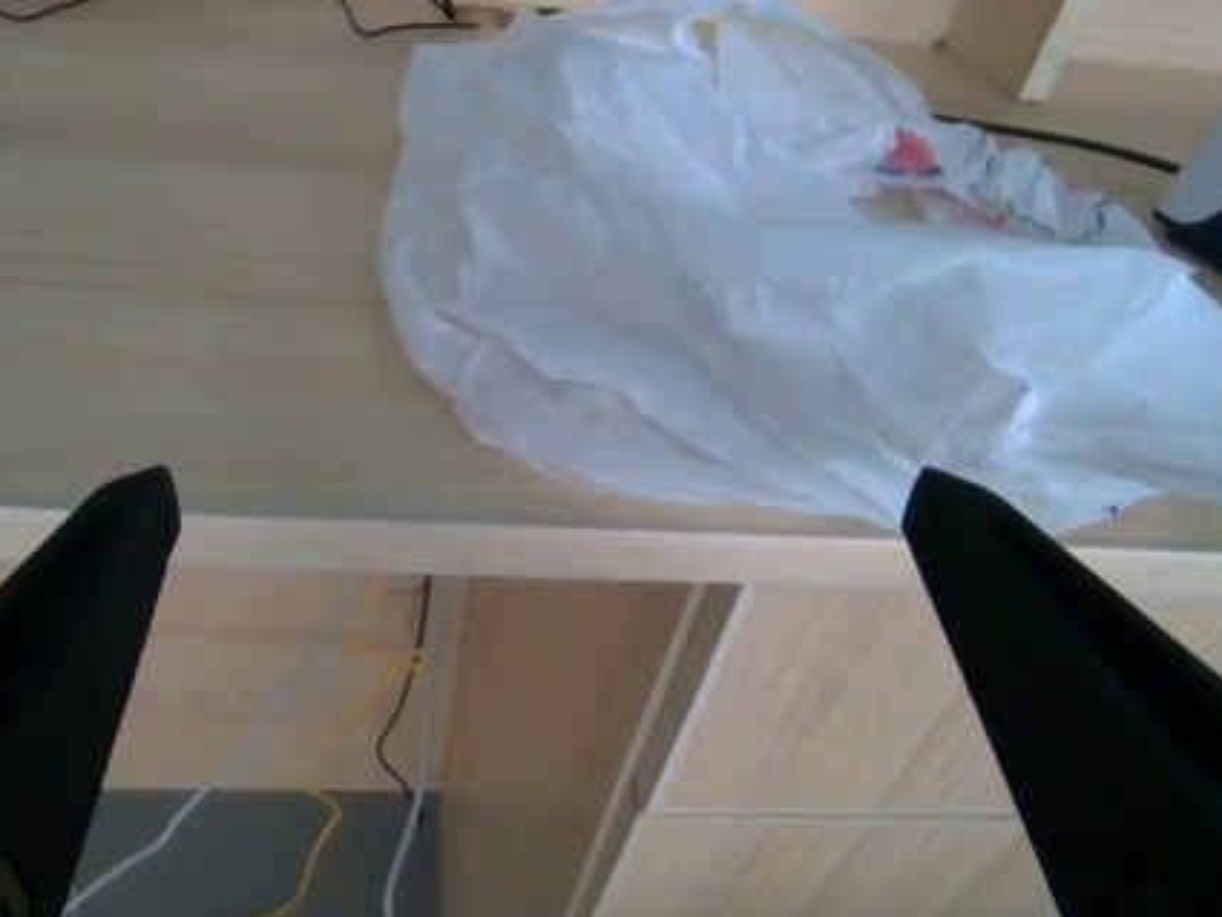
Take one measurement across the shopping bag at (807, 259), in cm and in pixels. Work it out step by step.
Physical size ≈ 25.3 cm
Edge pixels: (386, 212), (1220, 306)
Apparent size = √((1220 − 386)² + (306 − 212)²) = 839 px
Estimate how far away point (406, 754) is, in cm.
116.4
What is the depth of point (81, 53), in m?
0.482
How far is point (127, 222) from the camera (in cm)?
37.1
